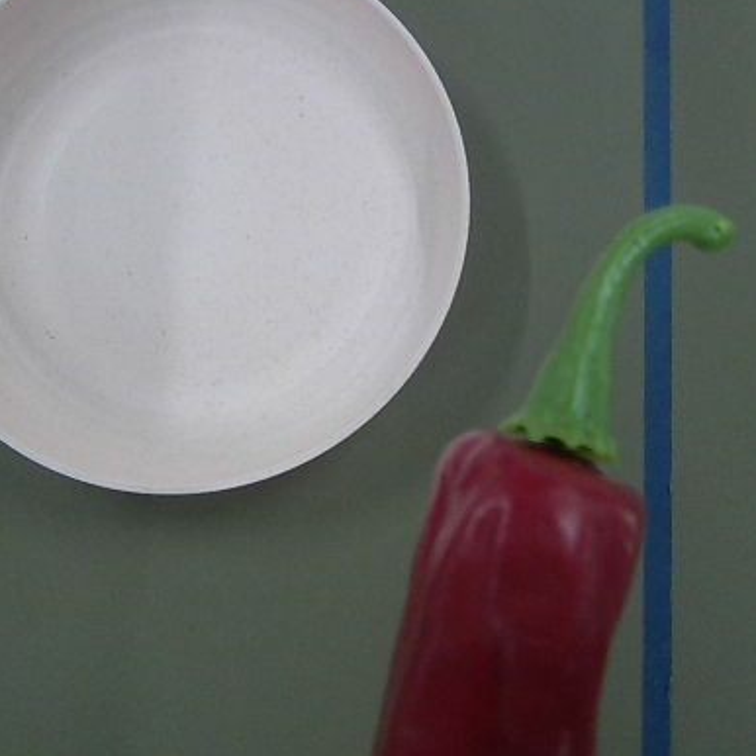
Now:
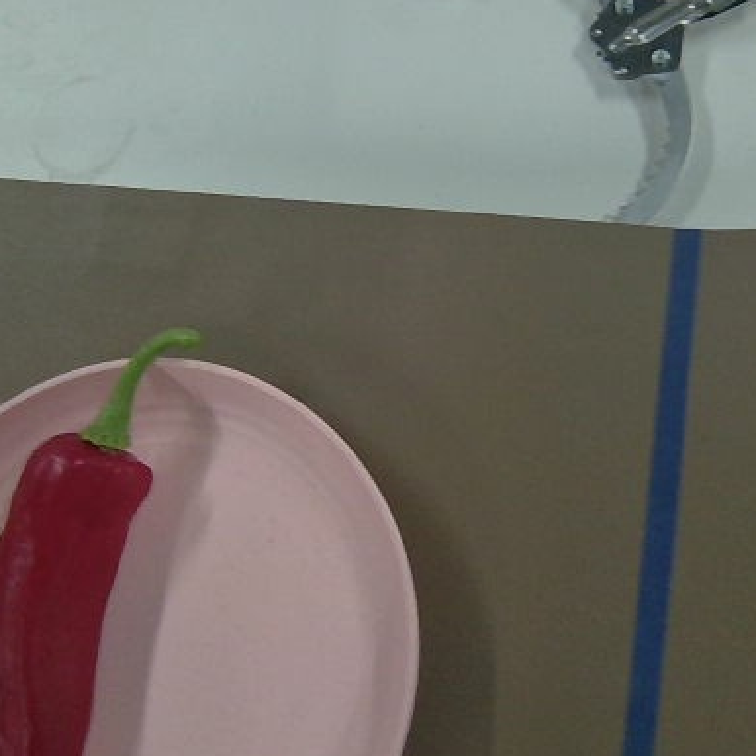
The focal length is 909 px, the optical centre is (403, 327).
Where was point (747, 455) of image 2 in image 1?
[723, 9]
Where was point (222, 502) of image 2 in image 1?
[244, 83]
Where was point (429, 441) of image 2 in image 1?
[439, 17]
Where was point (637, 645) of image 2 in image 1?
[640, 174]
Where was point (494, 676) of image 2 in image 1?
[517, 213]
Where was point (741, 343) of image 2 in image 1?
out of view
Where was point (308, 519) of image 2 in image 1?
[332, 92]
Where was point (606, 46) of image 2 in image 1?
out of view
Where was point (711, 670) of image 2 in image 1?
[704, 188]
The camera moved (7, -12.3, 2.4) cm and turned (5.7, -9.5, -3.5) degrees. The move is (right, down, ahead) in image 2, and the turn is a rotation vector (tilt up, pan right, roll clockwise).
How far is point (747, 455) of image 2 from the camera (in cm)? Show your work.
In image 1: (723, 9)
Lens distortion: small
With the camera's turn undone = (723, 9) rotated by (-5.7, 9.5, 3.5) degrees = (910, 113)
Shift in y = 113 - 455 = -342 px
Pixels from centre = 113 - 327 = -214 px
Depth = (focal length * move down - pixels from centre * move ahead) / shift = (909 * (-12.3) - (-214) * 2.4) / (-342) = (-11180.7 - (-513.6)) / (-342) = -10667.1 / (-342) = 31.2 cm
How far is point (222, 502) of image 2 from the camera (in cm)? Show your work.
In image 1: (244, 83)
Lens distortion: small
With the camera's turn undone = (244, 83) rotated by (-5.7, 9.5, 3.5) degrees = (410, 176)
Shift in y = 176 - 502 = -326 px
Pixels from centre = 176 - 327 = -151 px
Depth = (focal length * move down - pixels from centre * move ahead) / shift = (909 * (-12.3) - (-151) * 2.4) / (-326) = (-11180.7 - (-362.4)) / (-326) = -10818.3 / (-326) = 33.2 cm
